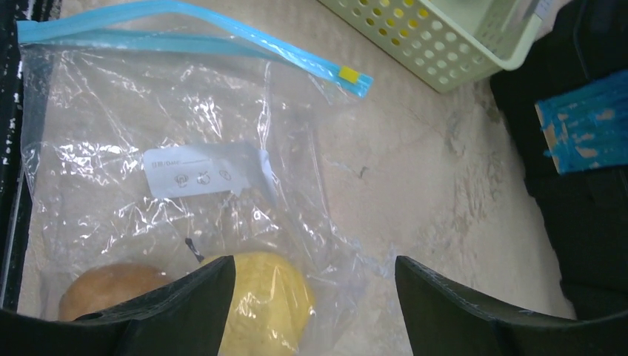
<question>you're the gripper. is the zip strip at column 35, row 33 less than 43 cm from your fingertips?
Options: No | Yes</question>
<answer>Yes</answer>
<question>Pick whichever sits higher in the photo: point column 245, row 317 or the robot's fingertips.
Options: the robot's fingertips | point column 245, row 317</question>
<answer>the robot's fingertips</answer>
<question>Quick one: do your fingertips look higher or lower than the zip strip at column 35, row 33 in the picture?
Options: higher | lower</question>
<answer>lower</answer>
